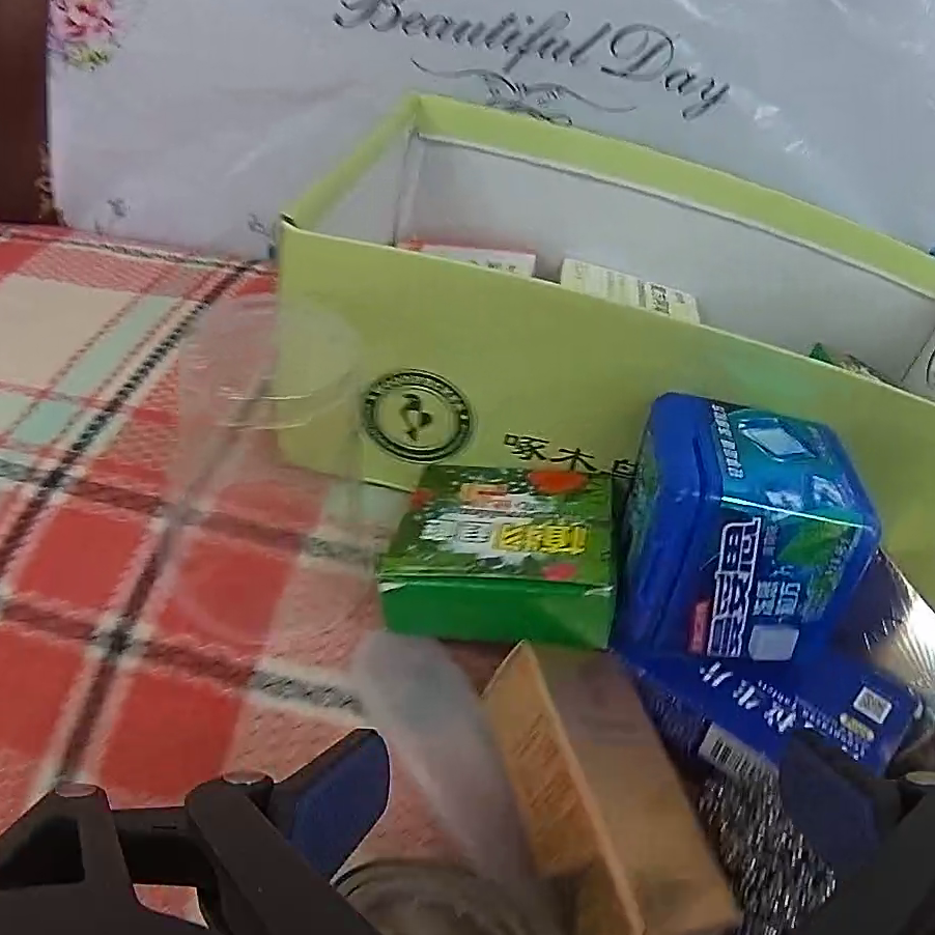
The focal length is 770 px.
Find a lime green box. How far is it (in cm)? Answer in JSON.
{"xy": [480, 367], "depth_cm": 21.1}
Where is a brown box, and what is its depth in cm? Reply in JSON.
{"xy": [606, 812], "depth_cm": 15.7}
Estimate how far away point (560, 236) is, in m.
0.334
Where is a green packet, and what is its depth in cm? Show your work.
Pixel: (498, 555)
Edge pixels: (389, 546), (611, 560)
Span in the image = √((611 - 389)² + (560 - 546)²) = 222 px
Physical span ≈ 6.0 cm
Depth = focal length × physical span / span in the image = 770 × 6.0 / 222 = 20.8 cm
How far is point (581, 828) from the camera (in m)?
0.156
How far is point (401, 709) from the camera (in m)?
0.199
